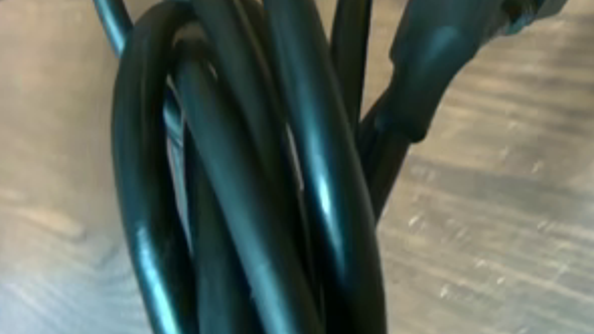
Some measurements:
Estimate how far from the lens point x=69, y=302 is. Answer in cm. about 46.6 cm
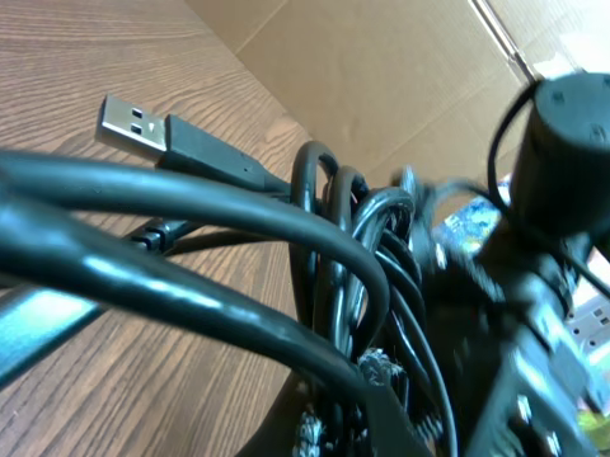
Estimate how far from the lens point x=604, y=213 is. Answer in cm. about 17.9 cm
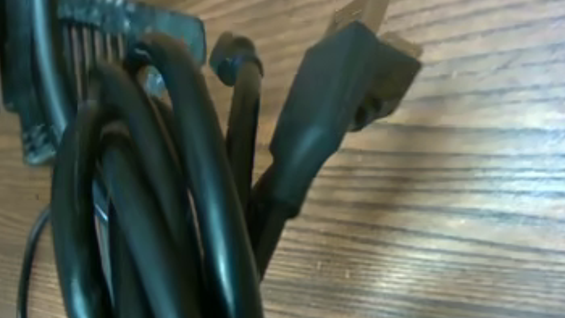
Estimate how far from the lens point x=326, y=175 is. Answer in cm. about 22.5 cm
